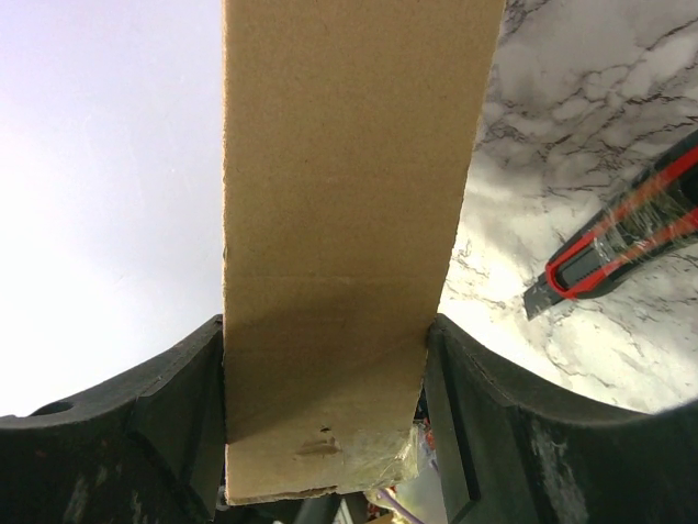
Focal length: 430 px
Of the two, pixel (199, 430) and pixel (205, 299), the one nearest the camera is pixel (199, 430).
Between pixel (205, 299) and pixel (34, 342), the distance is 29 centimeters.
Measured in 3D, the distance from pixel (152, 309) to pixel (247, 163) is 76 centimeters.
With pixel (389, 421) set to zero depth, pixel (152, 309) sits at 63 centimeters.
